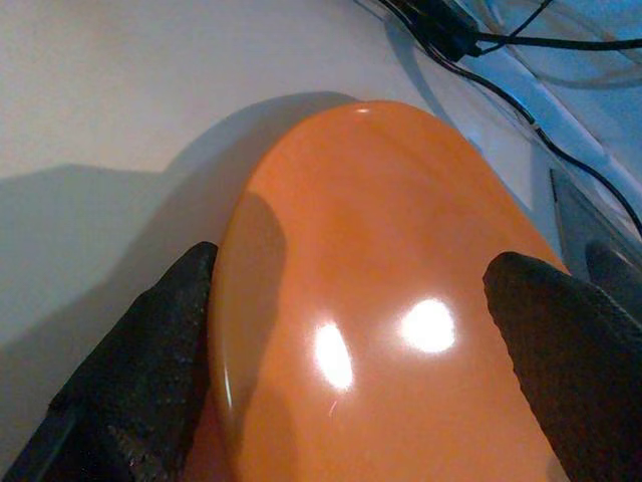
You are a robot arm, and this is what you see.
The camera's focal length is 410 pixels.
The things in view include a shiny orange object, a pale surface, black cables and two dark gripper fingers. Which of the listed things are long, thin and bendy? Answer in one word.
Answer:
Cables
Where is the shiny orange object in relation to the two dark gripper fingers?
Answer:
The shiny orange object is between the two dark gripper fingers.
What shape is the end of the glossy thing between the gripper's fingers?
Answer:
Rounded, like an oval
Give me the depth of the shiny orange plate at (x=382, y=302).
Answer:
5.8 inches
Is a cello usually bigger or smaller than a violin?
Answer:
A cello is usually much bigger than a violin.
